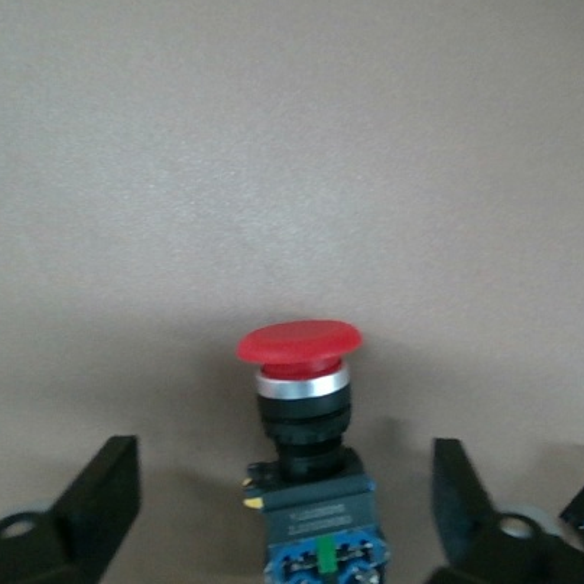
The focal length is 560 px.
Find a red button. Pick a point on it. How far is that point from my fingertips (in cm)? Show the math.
Where the fingertips would meet: at (285, 455), depth: about 16.4 cm
Red button: at (292, 349), depth: about 15.5 cm
Ahead = object depth - fingertip depth = 15.5 - 16.4 = -0.9 cm
Right of the fingertips: about 0.2 cm
Down from the fingertips: about -3.3 cm
Distance = sqrt(ahead^2 + right^2 + down^2) = sqrt((-0.9)^2 + 0.2^2 + (-3.3)^2) = 3.4 cm
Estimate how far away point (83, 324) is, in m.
0.185
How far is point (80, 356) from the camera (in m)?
0.184
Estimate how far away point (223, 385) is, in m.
0.188
